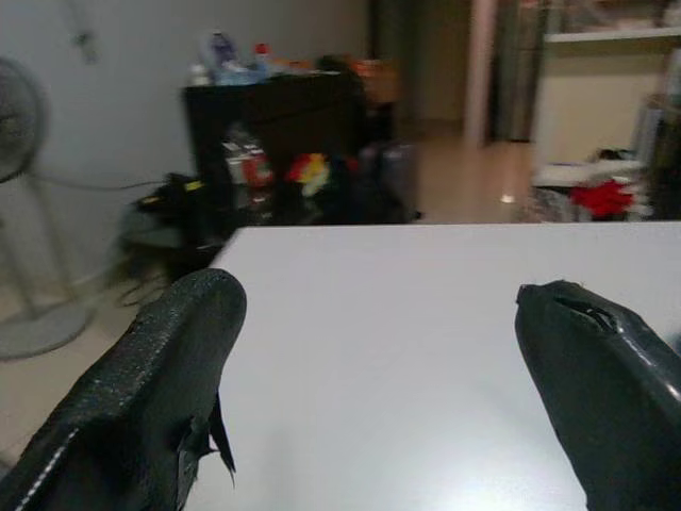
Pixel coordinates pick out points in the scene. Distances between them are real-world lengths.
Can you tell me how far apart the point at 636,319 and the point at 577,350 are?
0.011 m

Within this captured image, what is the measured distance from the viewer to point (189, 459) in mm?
74

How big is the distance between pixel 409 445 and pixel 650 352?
28.0 cm

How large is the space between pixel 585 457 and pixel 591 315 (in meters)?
0.025

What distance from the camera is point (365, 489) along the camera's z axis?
285mm

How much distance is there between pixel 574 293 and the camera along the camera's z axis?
0.082 metres

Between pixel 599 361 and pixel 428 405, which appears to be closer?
pixel 599 361

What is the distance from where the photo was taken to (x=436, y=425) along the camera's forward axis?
33.1 centimetres

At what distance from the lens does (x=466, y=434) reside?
1.052 ft

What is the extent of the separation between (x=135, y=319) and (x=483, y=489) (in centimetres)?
28.1

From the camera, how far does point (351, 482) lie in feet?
0.950

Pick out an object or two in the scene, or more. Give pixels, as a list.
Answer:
- dark cabinet (279, 133)

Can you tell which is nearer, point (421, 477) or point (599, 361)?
point (599, 361)

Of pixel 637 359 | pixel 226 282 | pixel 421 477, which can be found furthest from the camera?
pixel 421 477

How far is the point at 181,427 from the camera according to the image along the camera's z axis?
7.0cm

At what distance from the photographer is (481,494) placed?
0.279m

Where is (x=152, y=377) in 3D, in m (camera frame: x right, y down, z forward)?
(-0.027, 0.018, 0.062)

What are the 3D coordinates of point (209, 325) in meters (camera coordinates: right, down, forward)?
(-0.026, 0.013, 0.082)
